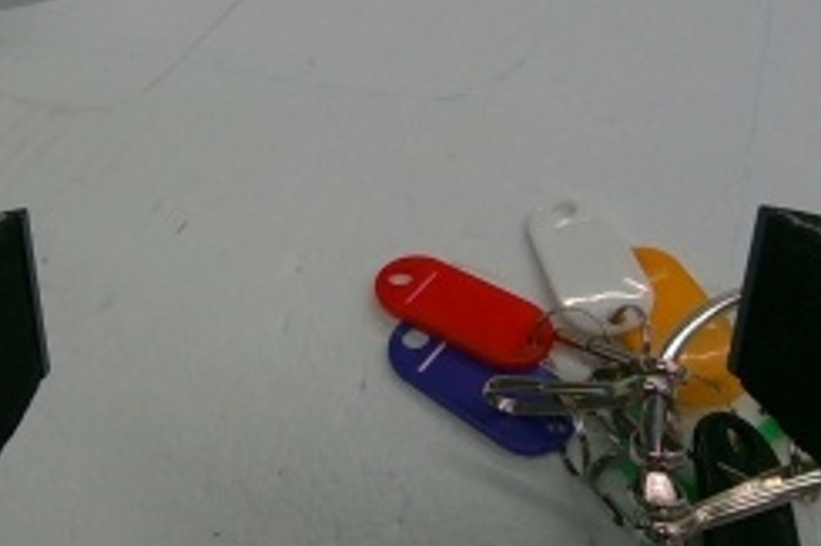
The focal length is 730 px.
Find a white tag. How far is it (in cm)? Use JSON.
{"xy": [601, 293], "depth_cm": 17.3}
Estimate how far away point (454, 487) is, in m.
0.16
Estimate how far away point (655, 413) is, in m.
0.13
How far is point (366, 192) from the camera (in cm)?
22.2
